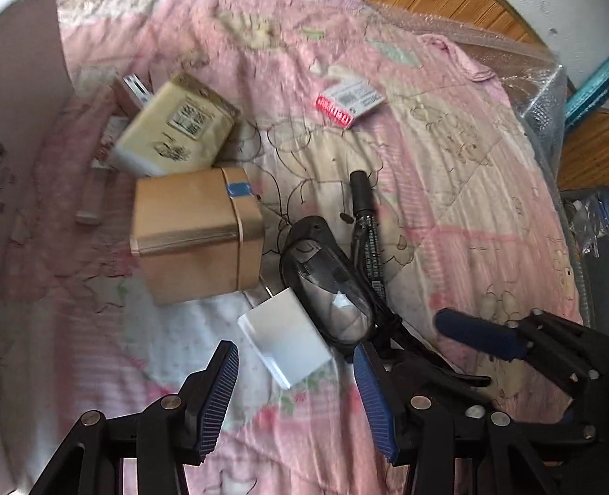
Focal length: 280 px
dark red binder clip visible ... no
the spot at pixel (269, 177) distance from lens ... 0.18 m
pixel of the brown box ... (197, 234)
